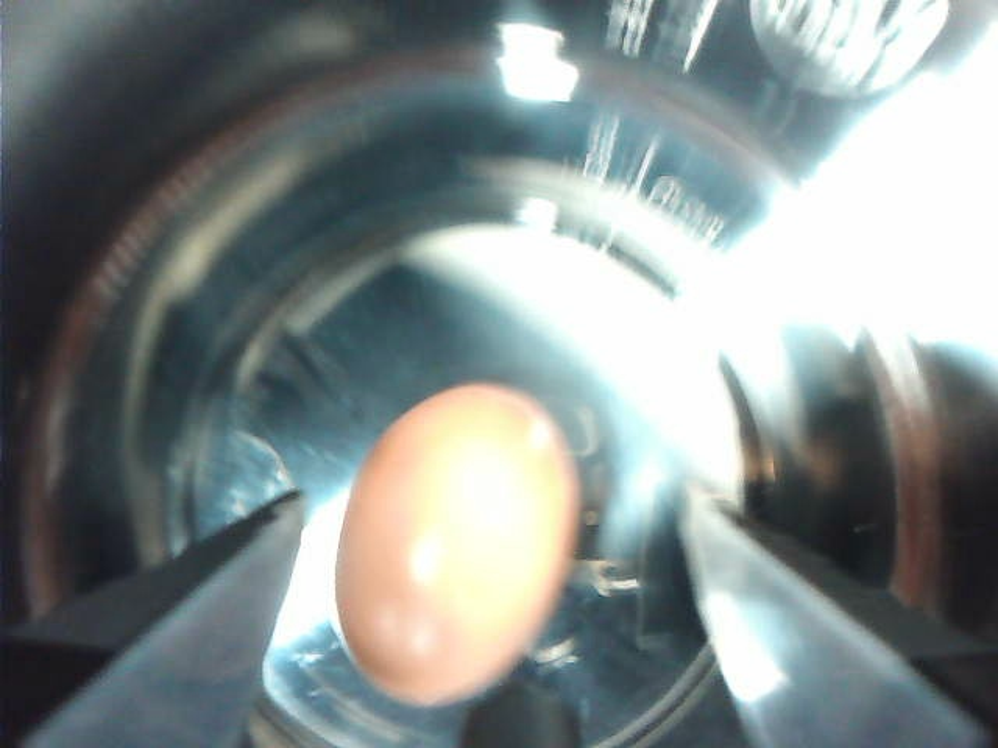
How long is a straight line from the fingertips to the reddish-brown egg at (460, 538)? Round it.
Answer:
2 cm.
